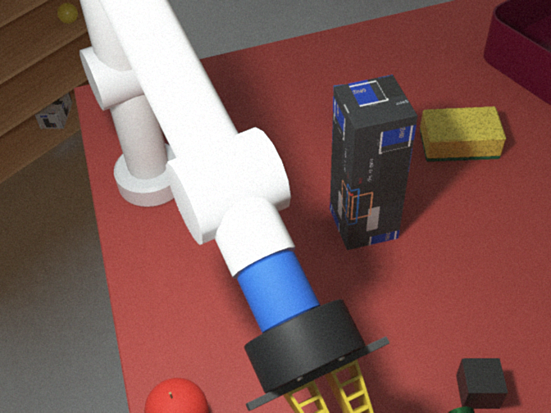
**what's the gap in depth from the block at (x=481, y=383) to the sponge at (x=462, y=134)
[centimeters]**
22.3

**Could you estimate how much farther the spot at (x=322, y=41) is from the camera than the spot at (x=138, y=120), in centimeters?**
30.8

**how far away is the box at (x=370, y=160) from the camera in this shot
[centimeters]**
72.8

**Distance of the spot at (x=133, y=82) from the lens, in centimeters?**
75.8

